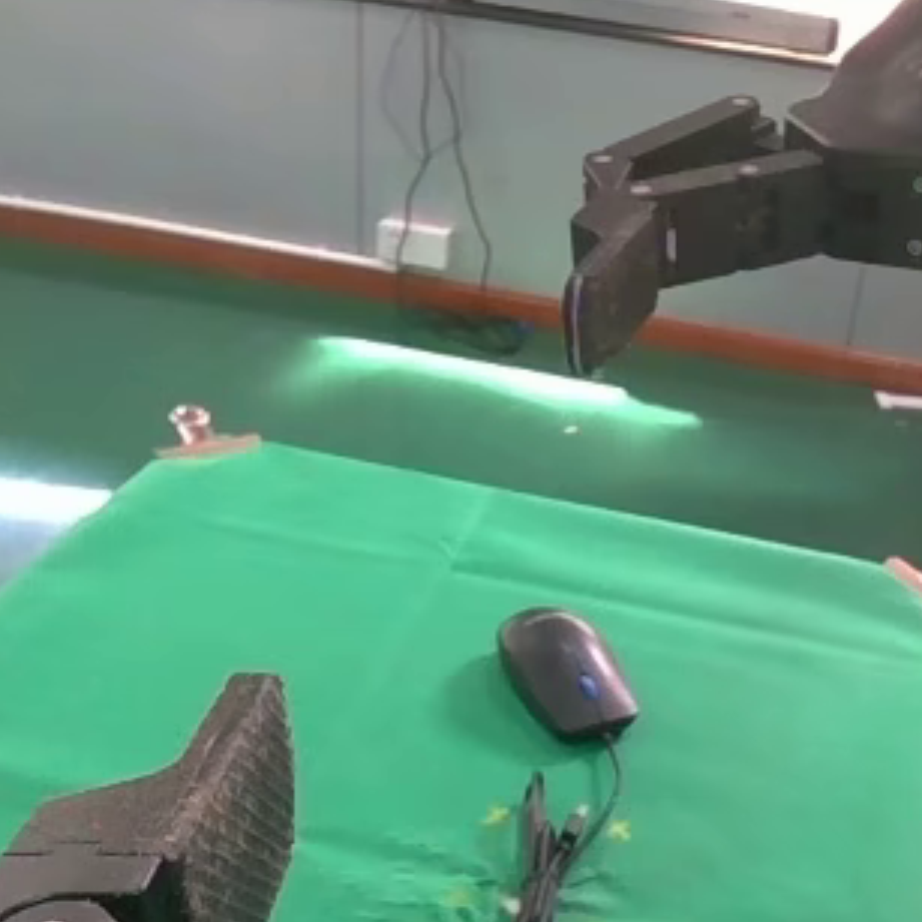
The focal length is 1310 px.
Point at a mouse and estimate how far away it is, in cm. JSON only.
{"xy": [572, 668], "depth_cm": 73.4}
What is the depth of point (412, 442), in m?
2.60
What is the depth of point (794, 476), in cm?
263.0
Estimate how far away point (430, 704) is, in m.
0.73
